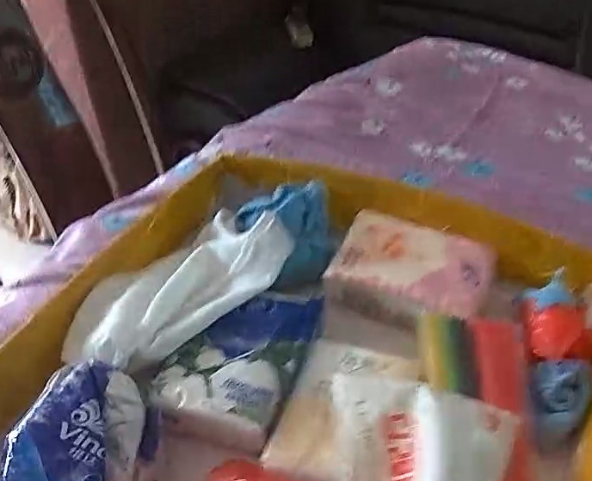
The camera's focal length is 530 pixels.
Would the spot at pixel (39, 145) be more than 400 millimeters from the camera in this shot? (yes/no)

Yes

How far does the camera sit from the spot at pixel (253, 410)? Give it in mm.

Roughly 182 millimeters.

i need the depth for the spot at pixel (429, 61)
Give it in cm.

Around 58 centimeters.

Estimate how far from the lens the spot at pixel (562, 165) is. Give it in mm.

About 395 millimeters.

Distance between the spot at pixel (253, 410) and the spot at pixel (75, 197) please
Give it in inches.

They're about 27 inches apart.

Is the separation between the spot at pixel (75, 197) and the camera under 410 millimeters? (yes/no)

No

